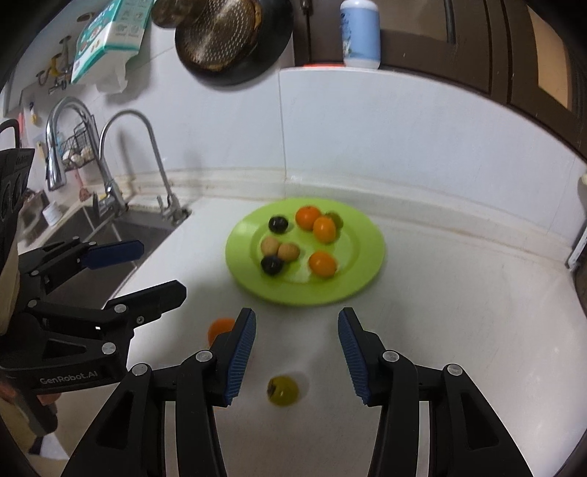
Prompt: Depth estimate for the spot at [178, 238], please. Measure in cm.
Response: About 36.6 cm

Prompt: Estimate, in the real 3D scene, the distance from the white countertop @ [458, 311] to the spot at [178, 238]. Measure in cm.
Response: About 45.1 cm

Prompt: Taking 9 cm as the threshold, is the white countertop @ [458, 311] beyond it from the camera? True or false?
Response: True

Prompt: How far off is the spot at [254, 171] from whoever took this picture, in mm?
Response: About 418 mm

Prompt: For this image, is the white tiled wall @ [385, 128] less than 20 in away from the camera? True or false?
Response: True

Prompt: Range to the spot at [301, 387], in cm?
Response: About 18.4 cm

